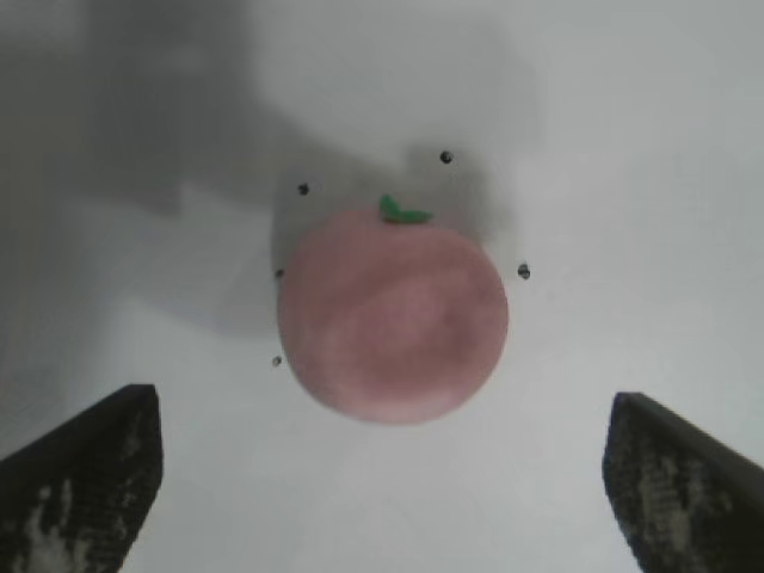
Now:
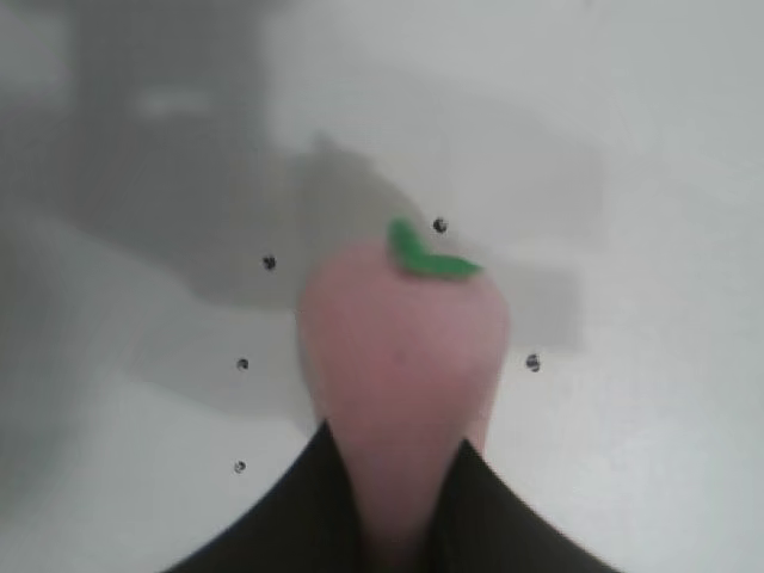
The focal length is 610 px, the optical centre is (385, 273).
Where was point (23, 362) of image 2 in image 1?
[113, 274]
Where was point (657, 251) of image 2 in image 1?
[624, 183]
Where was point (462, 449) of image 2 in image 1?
on the gripper
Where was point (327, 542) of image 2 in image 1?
on the gripper
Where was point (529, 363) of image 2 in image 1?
[520, 272]
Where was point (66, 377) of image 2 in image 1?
[148, 286]
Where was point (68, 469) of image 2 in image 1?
[149, 361]
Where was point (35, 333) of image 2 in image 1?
[123, 250]
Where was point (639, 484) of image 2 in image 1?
[608, 372]
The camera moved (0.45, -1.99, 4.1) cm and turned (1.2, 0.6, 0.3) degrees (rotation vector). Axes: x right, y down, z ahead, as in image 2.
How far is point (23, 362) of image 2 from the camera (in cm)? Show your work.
Match in image 1: (113, 274)
Lens distortion: small
Corrected for the turn = (113, 274) rotated by (-1.2, -0.6, -0.3) degrees = (105, 288)
Disparity in x = 105 - 23 = 82 px
Pixels from centre = 105 - 385 = -280 px
Depth = (focal length · move right - pixels from centre · move ahead) / disparity = (610 · 0.45 - (-280) · 4.1) / 82 = (274.5 - (-1148)) / 82 = 1422.5 / 82 = 17.3 cm
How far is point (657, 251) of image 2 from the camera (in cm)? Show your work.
Match in image 1: (624, 183)
Lens distortion: small
Corrected for the turn = (624, 183) rotated by (-1.2, -0.6, -0.3) degrees = (616, 195)
Disparity in y = 195 - 251 = -56 px
Pixels from centre = 195 - 273 = -78 px
Depth = (focal length · move down - pixels from centre · move ahead) / disparity = (610 · (-1.99) - (-78) · 4.1) / (-56) = (-1213.9 - (-319.8)) / (-56) = -894.1 / (-56) = 16.0 cm
